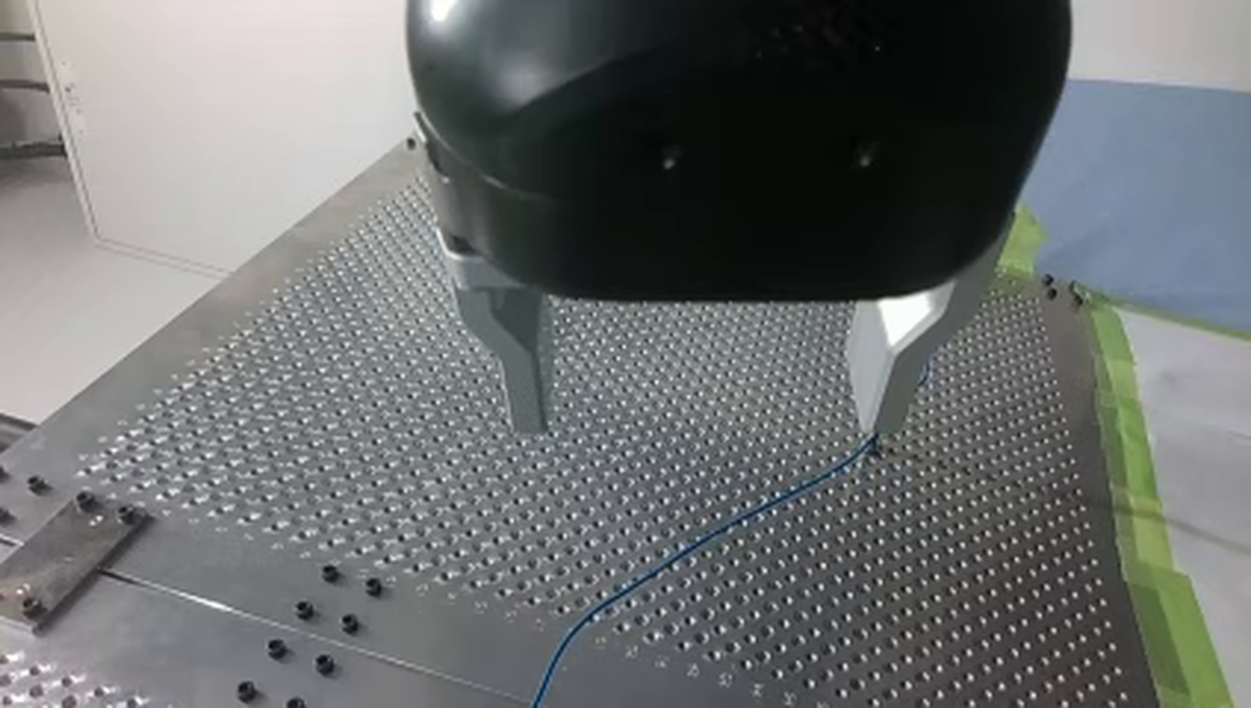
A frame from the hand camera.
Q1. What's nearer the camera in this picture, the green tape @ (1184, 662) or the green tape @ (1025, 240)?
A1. The green tape @ (1184, 662)

